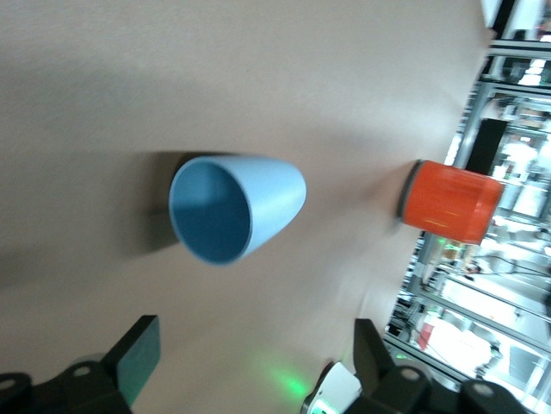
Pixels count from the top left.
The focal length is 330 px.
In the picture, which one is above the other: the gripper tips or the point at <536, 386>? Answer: The gripper tips appear above the point at <536, 386> in the picture.
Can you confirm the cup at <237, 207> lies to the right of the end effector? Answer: No
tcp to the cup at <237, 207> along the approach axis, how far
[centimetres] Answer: 13.2 centimetres along the approach axis.
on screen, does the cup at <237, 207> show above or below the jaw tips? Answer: In the camera image, the cup at <237, 207> is above the jaw tips.
